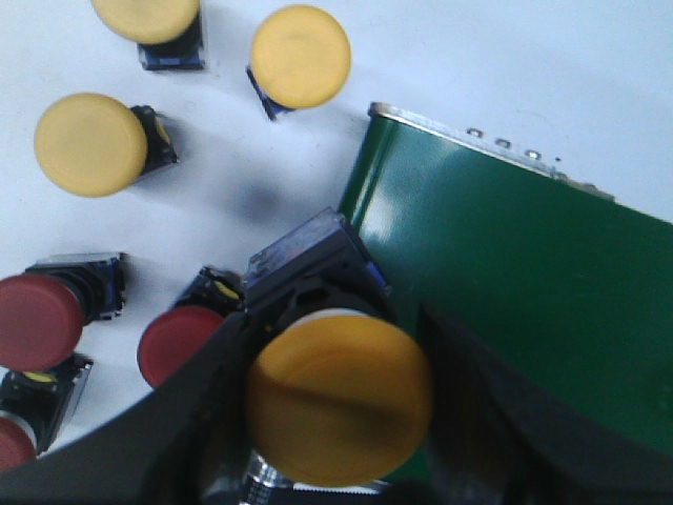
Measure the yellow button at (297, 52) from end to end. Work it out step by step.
True size ≈ 3.7 cm
Opposite edges: (265, 20), (336, 92)
Size in the image = √((336 − 265)² + (92 − 20)²) = 101 px
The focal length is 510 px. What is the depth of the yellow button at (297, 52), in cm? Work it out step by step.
Depth = focal length × true size ÷ size in the image = 510 × 3.7 ÷ 101 = 18.7 cm
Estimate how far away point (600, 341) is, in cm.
23.5
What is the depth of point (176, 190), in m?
0.269
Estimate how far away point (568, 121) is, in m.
0.294
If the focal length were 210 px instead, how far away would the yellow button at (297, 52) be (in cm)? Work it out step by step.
Depth = focal length × true size ÷ size in the image = 210 × 3.7 ÷ 101 = 7.7 cm
